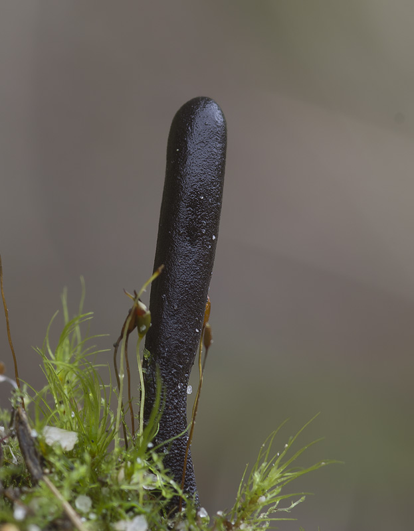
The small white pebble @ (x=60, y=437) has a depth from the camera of 6.4 cm.
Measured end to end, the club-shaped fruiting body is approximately 3.9 cm.
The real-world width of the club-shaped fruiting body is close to 0.6 cm.
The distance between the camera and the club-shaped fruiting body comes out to 7.3 cm.
